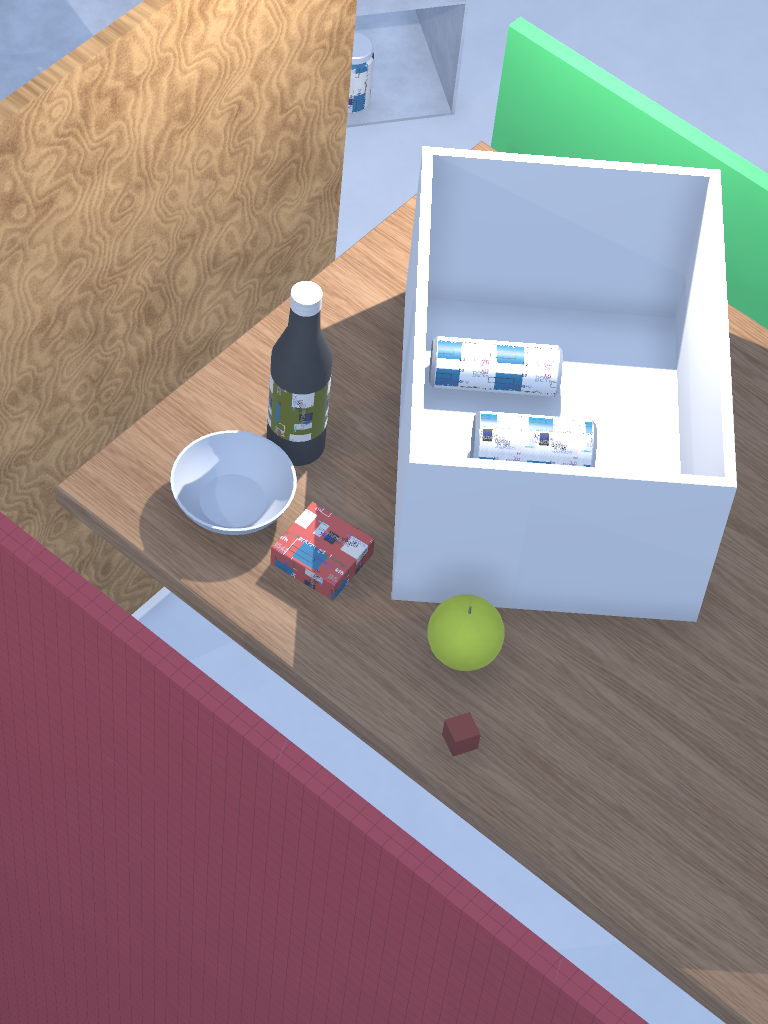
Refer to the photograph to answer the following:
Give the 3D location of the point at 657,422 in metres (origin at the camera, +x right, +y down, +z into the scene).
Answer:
(0.283, -0.093, 2.682)

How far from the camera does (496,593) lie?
2.52 m

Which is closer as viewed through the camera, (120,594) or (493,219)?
(493,219)

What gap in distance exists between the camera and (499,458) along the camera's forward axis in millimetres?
2577

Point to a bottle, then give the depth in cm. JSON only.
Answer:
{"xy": [300, 379], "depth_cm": 250.8}

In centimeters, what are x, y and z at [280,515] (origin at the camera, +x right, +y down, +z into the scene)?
(-10.1, 0.3, 253.6)

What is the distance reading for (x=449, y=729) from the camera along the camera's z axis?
2.42m

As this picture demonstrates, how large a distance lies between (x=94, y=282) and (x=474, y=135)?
1288 millimetres

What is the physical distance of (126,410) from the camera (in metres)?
3.06

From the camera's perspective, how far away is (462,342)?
2.66 meters

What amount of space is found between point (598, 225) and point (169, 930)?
0.91m

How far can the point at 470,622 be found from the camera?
244.0 centimetres

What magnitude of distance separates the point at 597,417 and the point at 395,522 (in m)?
0.26

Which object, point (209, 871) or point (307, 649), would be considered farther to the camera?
point (307, 649)

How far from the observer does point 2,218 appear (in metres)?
2.61

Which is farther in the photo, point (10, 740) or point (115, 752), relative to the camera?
point (10, 740)

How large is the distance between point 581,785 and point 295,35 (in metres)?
0.94

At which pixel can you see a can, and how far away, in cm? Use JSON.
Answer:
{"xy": [534, 439], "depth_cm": 257.6}

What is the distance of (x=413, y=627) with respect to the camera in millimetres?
2512
